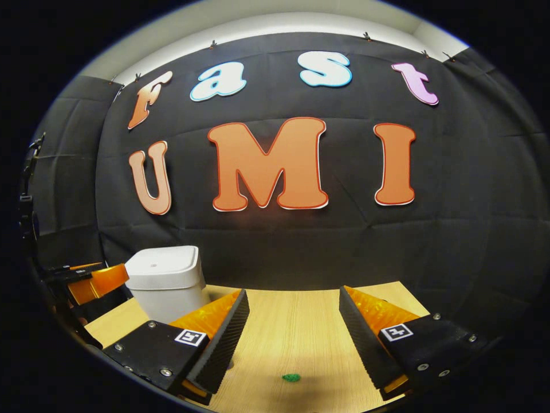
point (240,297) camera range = 12.7 cm
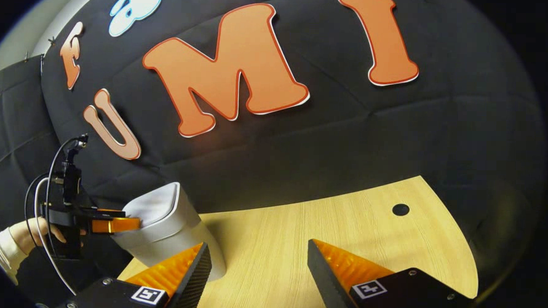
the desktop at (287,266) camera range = 41.7 cm
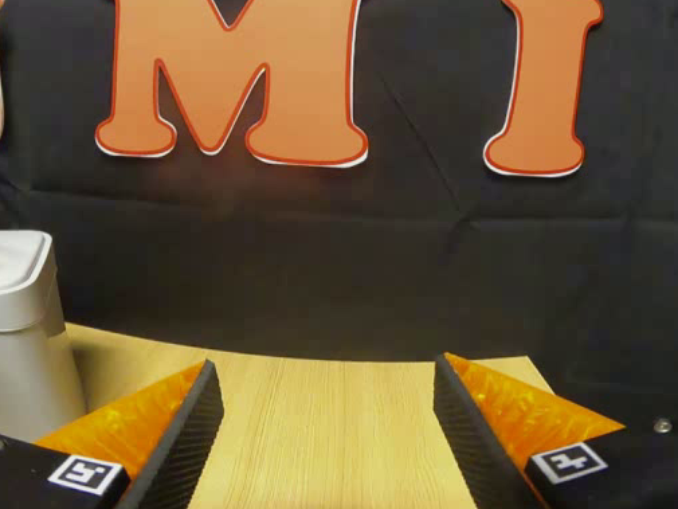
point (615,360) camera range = 73.6 cm
